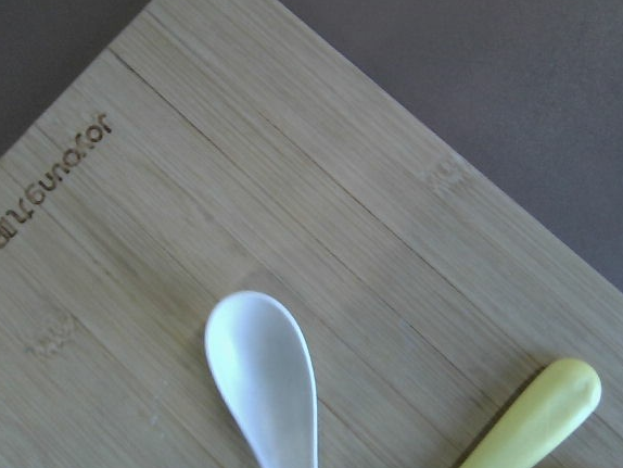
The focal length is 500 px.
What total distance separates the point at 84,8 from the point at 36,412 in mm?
176

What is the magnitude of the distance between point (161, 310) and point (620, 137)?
7.95 inches

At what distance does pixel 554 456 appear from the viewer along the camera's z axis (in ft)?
0.60

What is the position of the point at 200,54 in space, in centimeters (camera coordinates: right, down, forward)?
(-4.7, -7.5, 21.3)

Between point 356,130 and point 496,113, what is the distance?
0.06 meters

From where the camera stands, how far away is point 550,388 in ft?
0.58

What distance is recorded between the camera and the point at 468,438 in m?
0.19

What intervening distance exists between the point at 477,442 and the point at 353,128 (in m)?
0.13

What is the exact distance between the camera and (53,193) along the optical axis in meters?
0.21

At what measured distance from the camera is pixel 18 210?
0.694 feet

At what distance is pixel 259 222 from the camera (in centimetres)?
20.3

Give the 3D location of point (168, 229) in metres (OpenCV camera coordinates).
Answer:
(-0.058, -0.002, 0.206)

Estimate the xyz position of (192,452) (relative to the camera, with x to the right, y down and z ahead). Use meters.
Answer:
(-0.046, 0.085, 0.196)

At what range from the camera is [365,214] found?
200 mm

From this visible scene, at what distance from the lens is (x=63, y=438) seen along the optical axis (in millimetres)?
200

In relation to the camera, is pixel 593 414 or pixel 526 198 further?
pixel 526 198

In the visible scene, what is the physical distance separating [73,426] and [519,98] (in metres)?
0.23

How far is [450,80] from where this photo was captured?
0.703 ft

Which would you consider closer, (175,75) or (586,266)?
(586,266)

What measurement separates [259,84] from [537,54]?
11.9 centimetres
